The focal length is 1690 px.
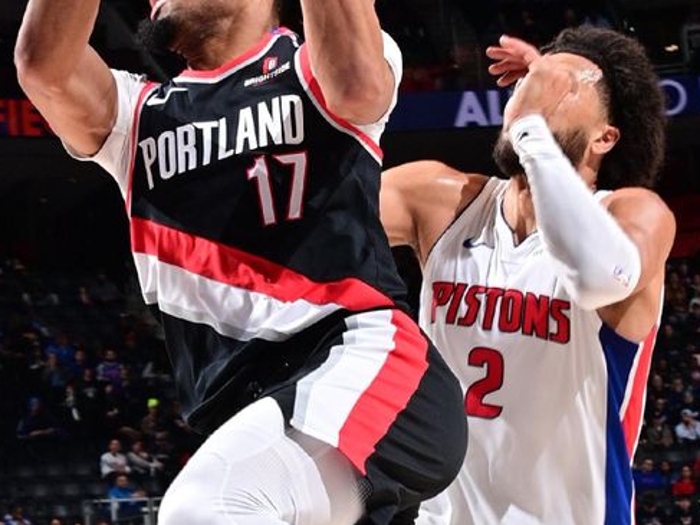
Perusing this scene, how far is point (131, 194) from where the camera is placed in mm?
3721

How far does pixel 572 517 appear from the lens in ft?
14.6

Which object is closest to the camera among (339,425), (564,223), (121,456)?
(339,425)

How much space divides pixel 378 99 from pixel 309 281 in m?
0.40

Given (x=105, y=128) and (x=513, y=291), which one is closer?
(x=105, y=128)

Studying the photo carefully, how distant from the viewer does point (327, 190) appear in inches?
139

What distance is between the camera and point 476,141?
2457cm

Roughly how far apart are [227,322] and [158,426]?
53.3 ft

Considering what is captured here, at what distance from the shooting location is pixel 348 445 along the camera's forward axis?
3.27m

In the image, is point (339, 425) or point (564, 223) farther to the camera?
point (564, 223)

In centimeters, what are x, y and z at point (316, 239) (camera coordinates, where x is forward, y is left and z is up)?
(349, 7, 5)

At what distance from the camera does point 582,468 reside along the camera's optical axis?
4475 millimetres

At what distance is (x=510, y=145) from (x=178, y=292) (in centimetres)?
123

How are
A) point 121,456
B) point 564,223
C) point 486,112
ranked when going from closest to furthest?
point 564,223 < point 121,456 < point 486,112

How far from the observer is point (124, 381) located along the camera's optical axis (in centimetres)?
2050

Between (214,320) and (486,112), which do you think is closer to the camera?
(214,320)

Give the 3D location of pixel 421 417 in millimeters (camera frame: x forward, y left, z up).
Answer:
(3413, -145, -312)

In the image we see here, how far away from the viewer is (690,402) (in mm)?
20617

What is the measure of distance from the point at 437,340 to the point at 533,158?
0.67 m

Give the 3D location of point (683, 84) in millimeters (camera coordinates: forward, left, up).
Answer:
(23856, -4724, 2524)

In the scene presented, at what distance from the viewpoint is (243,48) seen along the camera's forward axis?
3.87 m

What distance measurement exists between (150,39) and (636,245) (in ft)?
4.60

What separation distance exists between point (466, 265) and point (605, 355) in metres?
0.45
